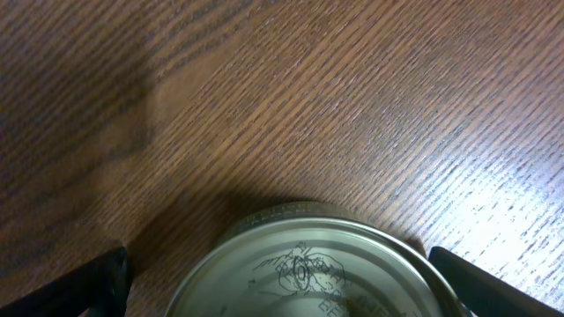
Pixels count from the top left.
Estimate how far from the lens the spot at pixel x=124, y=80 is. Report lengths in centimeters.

10 cm

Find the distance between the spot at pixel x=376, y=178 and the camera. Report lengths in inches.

4 in

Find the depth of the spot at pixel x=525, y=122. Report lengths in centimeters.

10 cm

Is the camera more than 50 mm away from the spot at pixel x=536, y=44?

Yes

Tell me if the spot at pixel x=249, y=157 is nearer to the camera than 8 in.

Yes

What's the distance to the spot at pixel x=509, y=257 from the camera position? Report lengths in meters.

0.10 m

